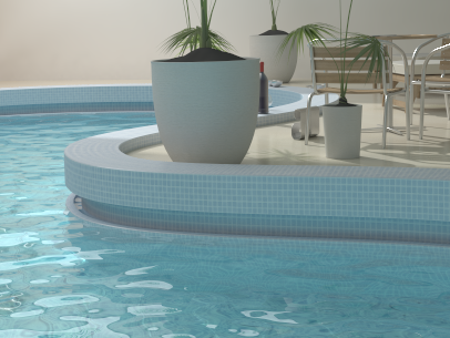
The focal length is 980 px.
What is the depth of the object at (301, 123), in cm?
719.8
